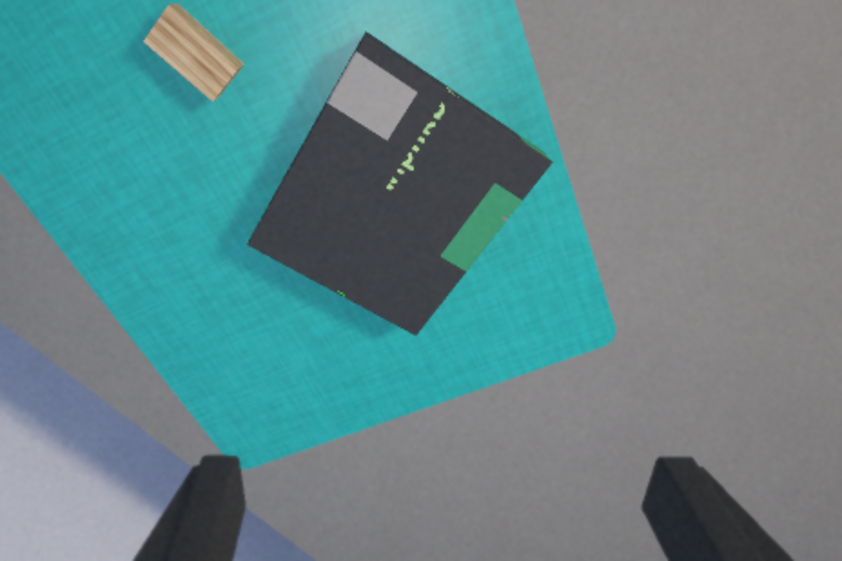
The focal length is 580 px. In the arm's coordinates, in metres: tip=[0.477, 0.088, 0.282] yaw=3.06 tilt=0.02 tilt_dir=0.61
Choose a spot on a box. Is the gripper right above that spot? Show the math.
Box: at (396, 189)
Where the gripper would land: (403, 153)
Gap right in the picture ≈ -0.004 m
Gap up in the picture ≈ -0.018 m
Picture right, in the arm's axes = (cos(yaw), sin(yaw)) = (cos(3.06), sin(3.06)) = (-0.997, 0.082)
Picture up, in the arm's axes = (-sin(yaw), cos(yaw)) = (-0.082, -0.997)
Move = gap right × picture right + gap up × picture up = -0.004 × (-0.997, 0.082) + (-0.018) × (-0.082, -0.997) = (0.005, 0.018) m
Target = tip + move = (0.477, 0.088) + (0.005, 0.018) = (0.482, 0.106) m
Length of the move = √(0.005² + 0.018²) = 0.019 m
Lined up (within 0.02 m)? 0.019 < 0.02, so yes
